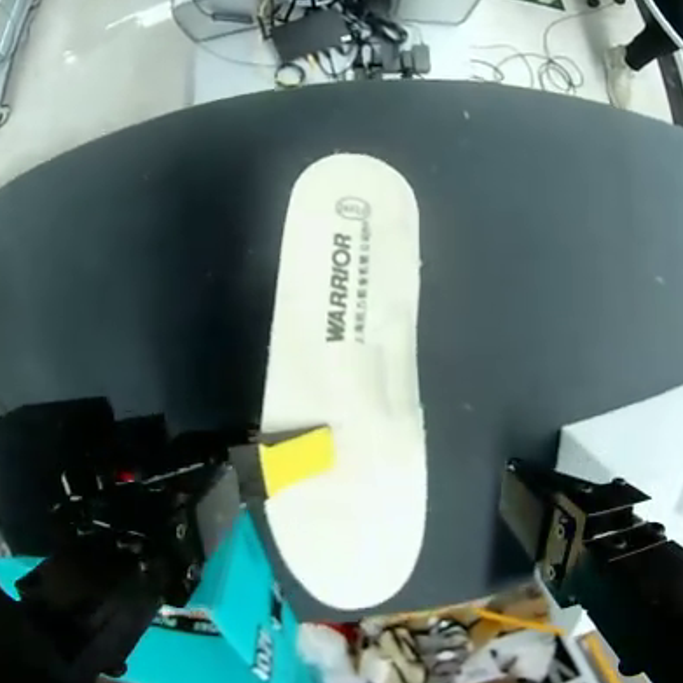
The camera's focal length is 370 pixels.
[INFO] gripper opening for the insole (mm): 71
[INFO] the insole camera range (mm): 169
